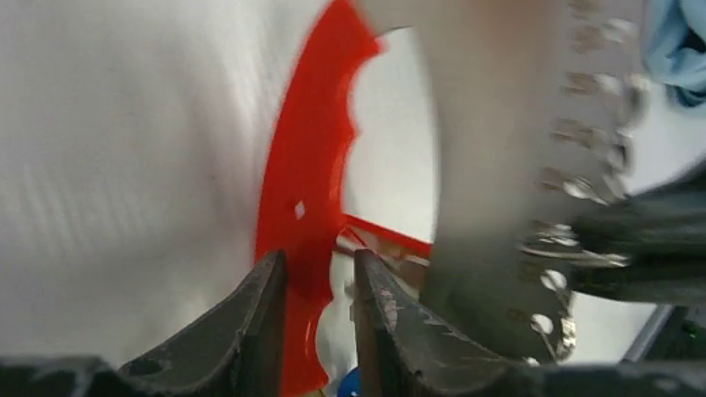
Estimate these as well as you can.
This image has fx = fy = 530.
Depth-wise, along the approach, the red grip lies in front of the fingers by 0.7cm.
Taken left-right from the claw, the red grip is located 0.5cm to the left.
